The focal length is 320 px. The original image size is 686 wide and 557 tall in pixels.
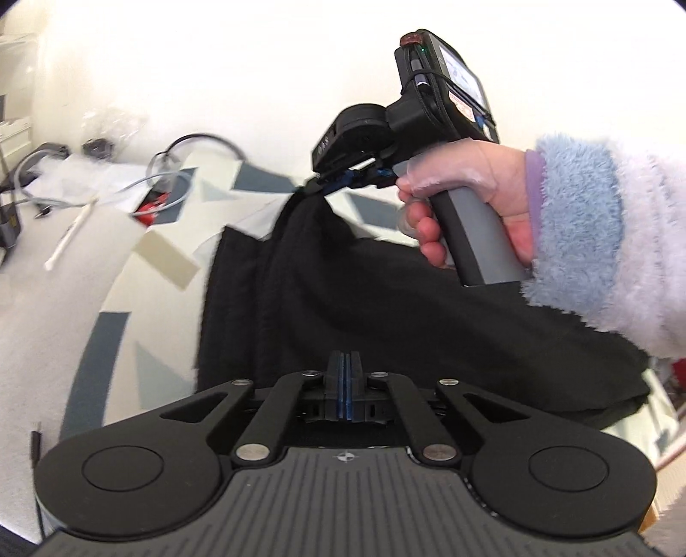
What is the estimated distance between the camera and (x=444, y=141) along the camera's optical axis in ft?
0.53

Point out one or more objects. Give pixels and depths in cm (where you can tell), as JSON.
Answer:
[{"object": "black fleece garment", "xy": [365, 300]}, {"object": "patterned mat", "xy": [107, 343], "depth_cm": 17.7}, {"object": "black cloth", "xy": [343, 291]}]

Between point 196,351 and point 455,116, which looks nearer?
point 455,116

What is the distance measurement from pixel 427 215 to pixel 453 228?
0.02 meters

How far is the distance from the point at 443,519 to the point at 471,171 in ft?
0.52

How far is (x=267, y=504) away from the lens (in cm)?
4.5

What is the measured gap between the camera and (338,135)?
16.7 cm

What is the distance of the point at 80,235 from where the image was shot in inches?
8.76

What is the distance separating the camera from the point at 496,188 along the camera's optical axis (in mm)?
154

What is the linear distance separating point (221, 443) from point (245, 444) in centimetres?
1.1

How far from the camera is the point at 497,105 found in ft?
1.64

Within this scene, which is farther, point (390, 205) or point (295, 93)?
point (390, 205)

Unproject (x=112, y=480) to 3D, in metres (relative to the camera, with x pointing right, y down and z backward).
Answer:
(-0.045, 0.038, -0.041)

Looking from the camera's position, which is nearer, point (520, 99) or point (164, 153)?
point (164, 153)

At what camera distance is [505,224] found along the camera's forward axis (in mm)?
167

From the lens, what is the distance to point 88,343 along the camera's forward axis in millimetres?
165

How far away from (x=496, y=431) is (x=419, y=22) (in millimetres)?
557

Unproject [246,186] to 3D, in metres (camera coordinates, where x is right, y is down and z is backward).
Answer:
(-0.146, -0.143, -0.444)
